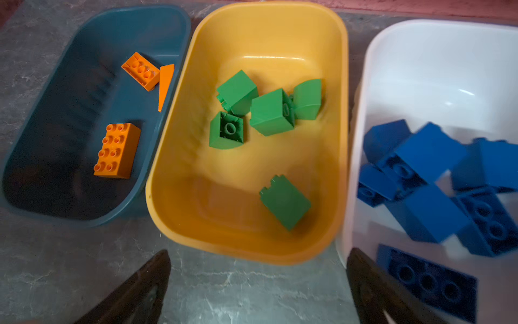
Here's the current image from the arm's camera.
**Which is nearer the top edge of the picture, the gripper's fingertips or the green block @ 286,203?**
The green block @ 286,203.

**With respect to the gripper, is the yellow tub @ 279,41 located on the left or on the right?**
Right.

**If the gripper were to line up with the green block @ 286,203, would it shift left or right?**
Right.

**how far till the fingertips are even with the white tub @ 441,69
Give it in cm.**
15.4 cm.

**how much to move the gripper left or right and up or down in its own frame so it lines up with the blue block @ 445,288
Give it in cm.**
15.4 cm right; 6.7 cm down.

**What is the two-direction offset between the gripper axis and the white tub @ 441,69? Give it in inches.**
8.1 in right; 3.1 in up.

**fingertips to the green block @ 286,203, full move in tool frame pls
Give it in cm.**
3.0 cm right; 2.4 cm down; 7.1 cm forward.

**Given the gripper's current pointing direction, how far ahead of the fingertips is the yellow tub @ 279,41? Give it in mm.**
212 mm.

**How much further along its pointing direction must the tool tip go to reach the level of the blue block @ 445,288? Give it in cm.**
2.3 cm.

